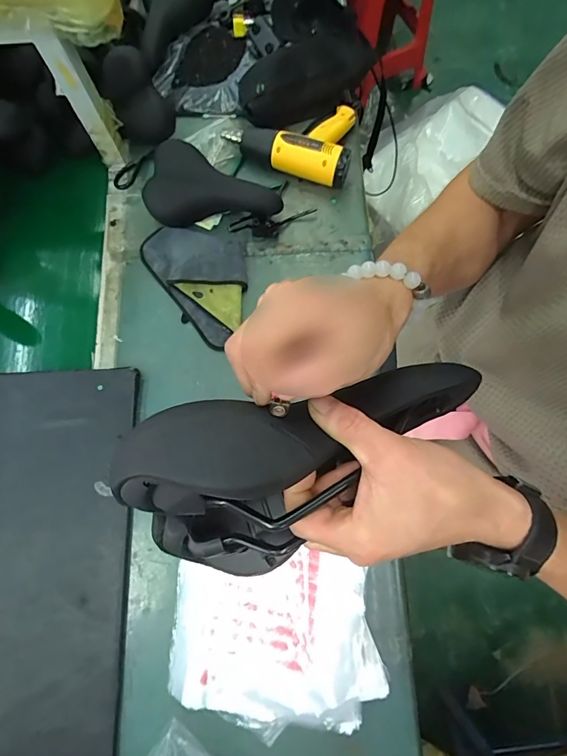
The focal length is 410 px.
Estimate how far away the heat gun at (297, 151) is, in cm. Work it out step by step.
Endpoints: (223, 138), (355, 110)
True size ≈ 28.0 cm
Apparent size = √((355 − 223)² + (138 − 110)²) = 135 px
Distance = focal length × true size / apparent size = 410 × 28.0 / 135 = 85.0 cm
